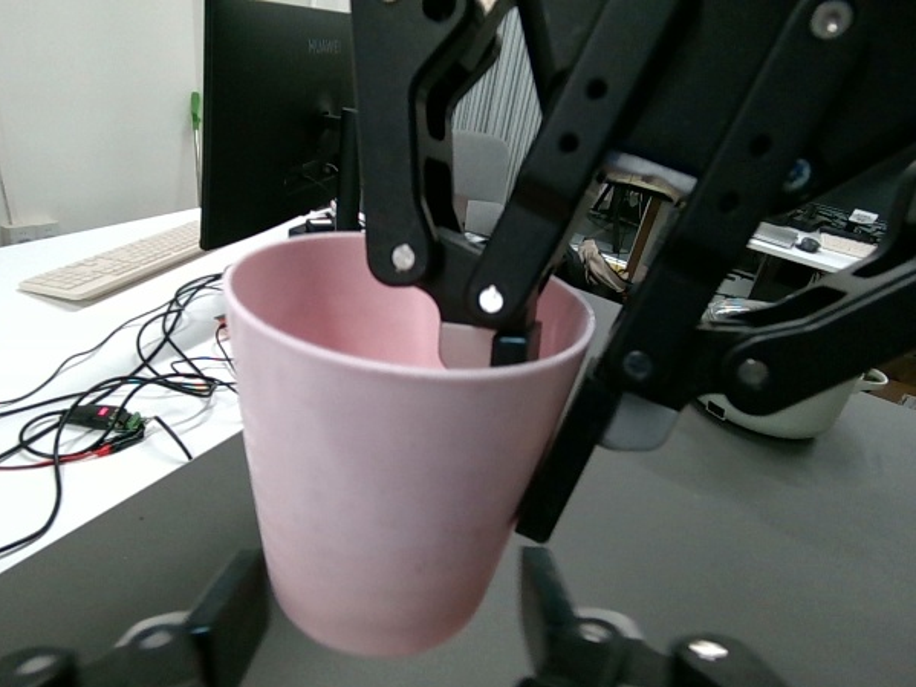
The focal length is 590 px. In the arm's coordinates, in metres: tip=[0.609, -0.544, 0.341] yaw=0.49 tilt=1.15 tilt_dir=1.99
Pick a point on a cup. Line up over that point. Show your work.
Cup: pixel (396, 473)
Where the gripper would land: (394, 597)
Offset right in the image ≈ -0.006 m
Offset up in the image ≈ -0.020 m, ignoring height (the point only appears above the landing spot because of the viewpoint)
Image right, in the arm's axes = (cos(yaw), sin(yaw)) = (cos(0.49), sin(0.49)) = (0.882, 0.471)
Image up, in the arm's axes = (-sin(yaw), cos(yaw)) = (-0.471, 0.882)
Move = offset right × image right + offset up × image up = -0.006 × (0.882, 0.471) + (-0.020) × (-0.471, 0.882) = (0.004, -0.020) m
New position = tip + move = (0.609, -0.544) + (0.004, -0.020) = (0.613, -0.564) m
Distance to move = √(0.004² + (-0.020)²) = 0.02040 m
Lined up to begin with (within 0.02 m)? 0.02040 ≥ 0.02, so no
